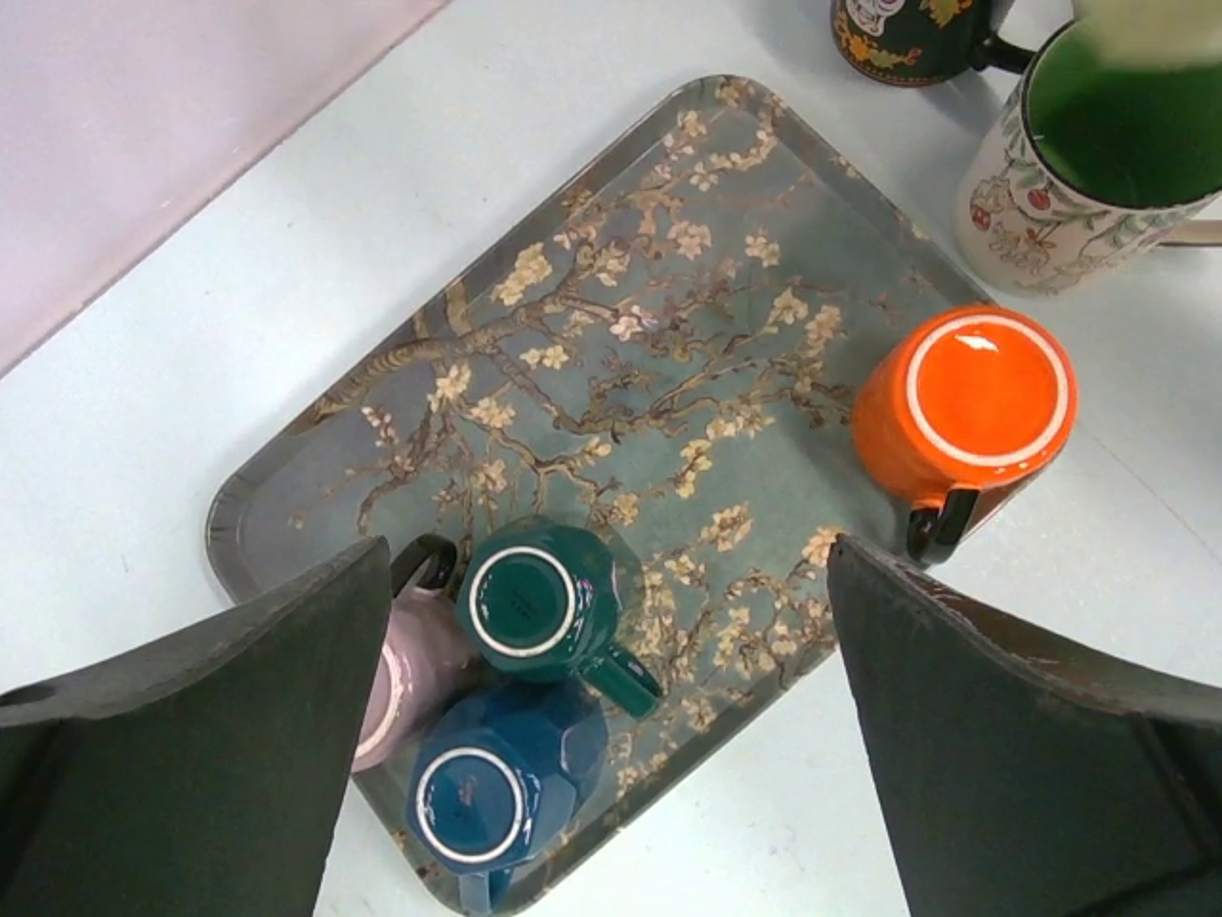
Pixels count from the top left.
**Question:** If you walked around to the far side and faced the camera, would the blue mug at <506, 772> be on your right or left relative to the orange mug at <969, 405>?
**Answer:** right

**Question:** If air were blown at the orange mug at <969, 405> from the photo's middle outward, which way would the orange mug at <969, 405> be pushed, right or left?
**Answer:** right

